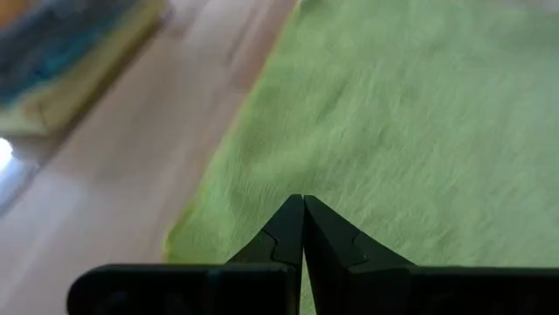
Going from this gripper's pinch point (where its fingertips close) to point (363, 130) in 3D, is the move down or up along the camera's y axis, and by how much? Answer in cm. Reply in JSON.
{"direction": "up", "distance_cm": 3.8}

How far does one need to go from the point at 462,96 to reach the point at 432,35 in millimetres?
70

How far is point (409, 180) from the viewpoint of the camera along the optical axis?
16.5 centimetres

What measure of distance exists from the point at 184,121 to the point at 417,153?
0.152m

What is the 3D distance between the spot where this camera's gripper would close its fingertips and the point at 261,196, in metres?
0.054

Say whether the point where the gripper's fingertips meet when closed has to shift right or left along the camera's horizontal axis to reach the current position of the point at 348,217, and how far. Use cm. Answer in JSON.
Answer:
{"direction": "right", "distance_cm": 2.6}

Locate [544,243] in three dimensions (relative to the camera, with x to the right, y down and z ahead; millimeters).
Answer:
(136, 43, 145)

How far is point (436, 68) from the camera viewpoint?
0.215m

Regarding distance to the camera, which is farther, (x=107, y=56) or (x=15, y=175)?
(x=107, y=56)

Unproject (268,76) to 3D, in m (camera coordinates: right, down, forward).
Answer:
(-0.010, -0.062, 0.211)

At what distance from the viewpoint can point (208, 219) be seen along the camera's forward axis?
15.3cm

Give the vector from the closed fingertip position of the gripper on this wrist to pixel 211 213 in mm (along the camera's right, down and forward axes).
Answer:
(-48, 10, 45)

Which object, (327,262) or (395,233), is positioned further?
(395,233)

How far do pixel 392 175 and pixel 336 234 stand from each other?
0.355 feet

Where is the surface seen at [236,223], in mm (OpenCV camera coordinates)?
(-24, 34, 151)

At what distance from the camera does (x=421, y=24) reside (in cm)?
24.3

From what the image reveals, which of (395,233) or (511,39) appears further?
(511,39)

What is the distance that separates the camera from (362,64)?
21.7 cm

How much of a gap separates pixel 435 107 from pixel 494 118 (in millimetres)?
39

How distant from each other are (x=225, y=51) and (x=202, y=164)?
10.7 centimetres

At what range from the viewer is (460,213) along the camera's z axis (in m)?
0.153

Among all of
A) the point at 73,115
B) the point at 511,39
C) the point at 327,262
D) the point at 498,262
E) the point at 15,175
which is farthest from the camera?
the point at 511,39

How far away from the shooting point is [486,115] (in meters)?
0.190

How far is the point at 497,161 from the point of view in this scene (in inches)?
6.74

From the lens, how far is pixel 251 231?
0.149 metres

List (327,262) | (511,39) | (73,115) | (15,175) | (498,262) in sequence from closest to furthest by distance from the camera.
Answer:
(327,262) < (498,262) < (15,175) < (73,115) < (511,39)

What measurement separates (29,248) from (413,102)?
9.62 inches
